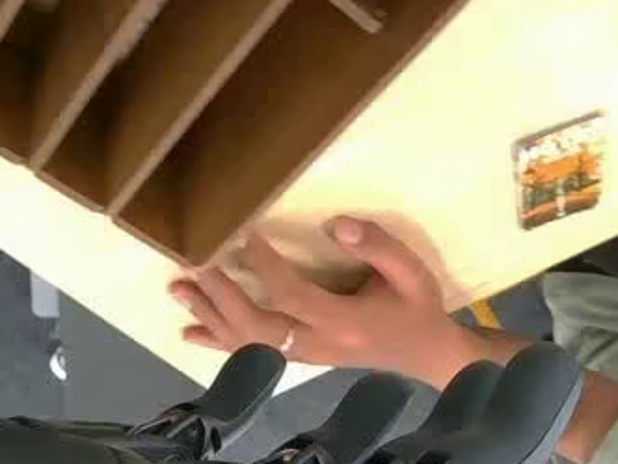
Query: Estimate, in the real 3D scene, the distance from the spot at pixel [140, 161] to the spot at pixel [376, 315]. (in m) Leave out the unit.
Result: 0.279
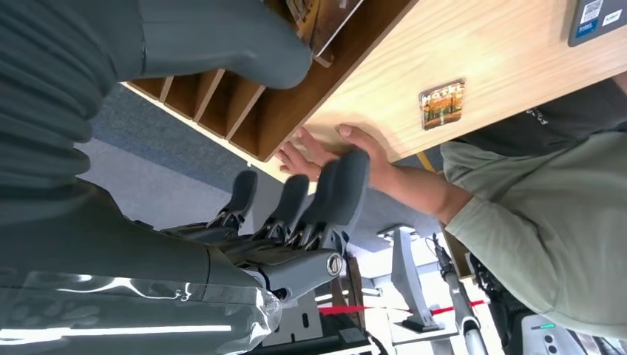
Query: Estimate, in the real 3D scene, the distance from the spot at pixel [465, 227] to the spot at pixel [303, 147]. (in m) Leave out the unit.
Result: 0.310
